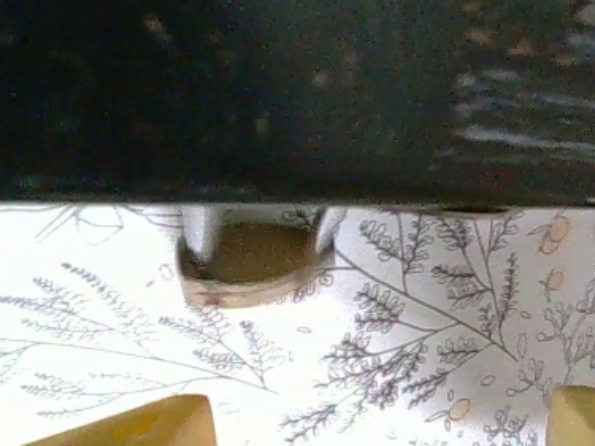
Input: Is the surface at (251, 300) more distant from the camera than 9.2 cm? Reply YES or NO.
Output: YES
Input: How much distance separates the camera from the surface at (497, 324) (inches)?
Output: Estimated at 7.9 in.
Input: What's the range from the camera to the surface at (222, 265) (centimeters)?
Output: 14.0 cm from the camera.
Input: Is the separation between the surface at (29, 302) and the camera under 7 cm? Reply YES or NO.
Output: NO
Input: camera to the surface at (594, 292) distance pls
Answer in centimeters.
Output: Approximately 21.9 cm.
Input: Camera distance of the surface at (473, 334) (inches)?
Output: Maybe 7.7 in.
